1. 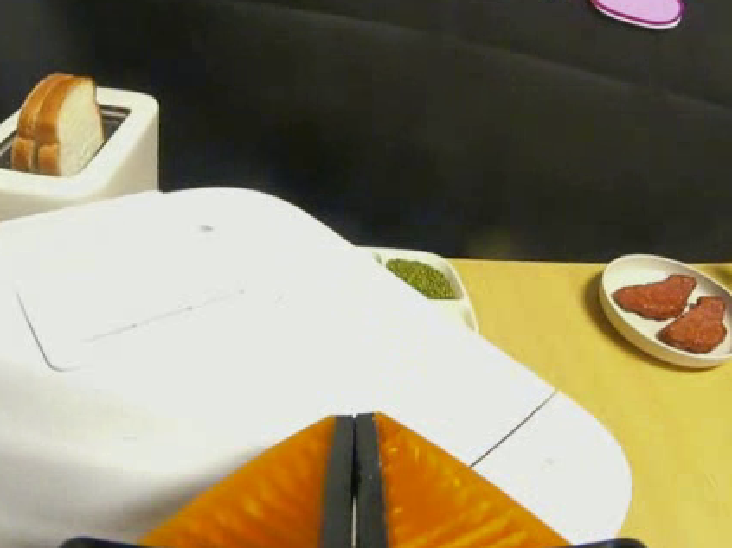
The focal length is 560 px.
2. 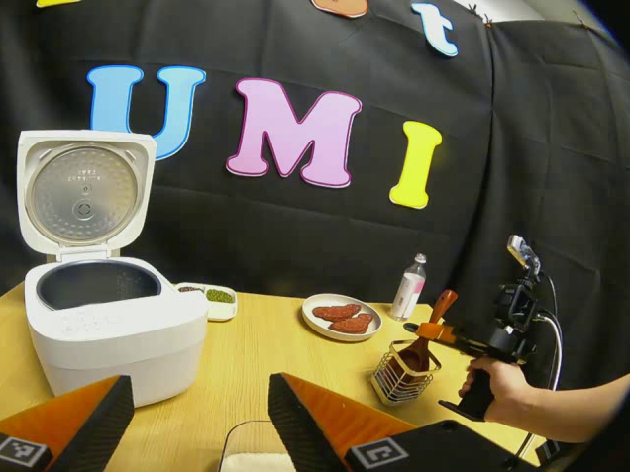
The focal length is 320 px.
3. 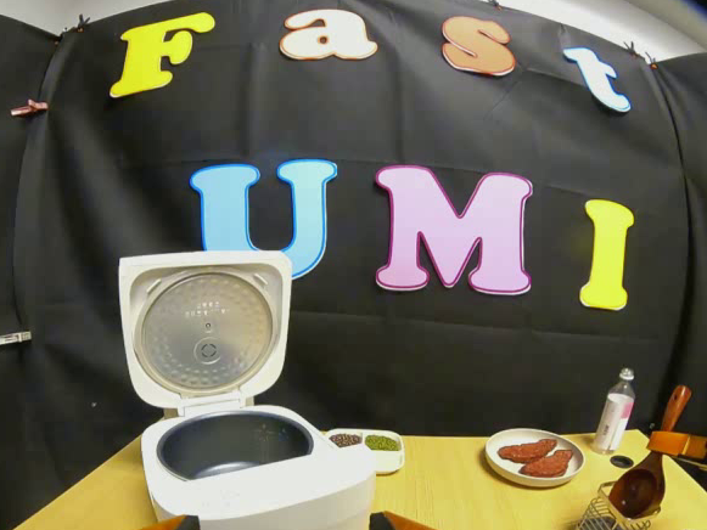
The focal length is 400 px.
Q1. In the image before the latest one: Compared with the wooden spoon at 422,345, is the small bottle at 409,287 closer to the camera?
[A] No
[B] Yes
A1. A

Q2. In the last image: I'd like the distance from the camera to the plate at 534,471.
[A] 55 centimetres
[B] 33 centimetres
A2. A

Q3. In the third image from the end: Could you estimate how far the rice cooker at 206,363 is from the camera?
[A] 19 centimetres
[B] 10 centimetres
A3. A

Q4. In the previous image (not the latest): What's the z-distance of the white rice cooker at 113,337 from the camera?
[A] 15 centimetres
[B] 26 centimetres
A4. B

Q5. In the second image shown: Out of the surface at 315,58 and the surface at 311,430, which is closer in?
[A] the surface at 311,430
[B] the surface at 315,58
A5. A

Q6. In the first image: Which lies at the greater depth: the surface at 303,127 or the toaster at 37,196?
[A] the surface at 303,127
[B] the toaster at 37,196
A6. A

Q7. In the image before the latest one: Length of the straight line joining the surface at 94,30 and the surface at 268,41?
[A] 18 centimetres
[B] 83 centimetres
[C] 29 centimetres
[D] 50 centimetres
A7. D

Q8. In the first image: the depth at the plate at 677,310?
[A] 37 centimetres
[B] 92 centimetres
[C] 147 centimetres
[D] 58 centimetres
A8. D

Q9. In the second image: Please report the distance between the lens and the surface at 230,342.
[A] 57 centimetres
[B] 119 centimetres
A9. A

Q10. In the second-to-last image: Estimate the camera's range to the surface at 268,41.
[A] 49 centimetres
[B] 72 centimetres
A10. B

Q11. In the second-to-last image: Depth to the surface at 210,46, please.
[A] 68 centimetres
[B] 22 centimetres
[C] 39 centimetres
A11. A

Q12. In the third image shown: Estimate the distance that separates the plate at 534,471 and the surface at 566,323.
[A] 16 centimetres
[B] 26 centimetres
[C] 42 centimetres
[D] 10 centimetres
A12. C

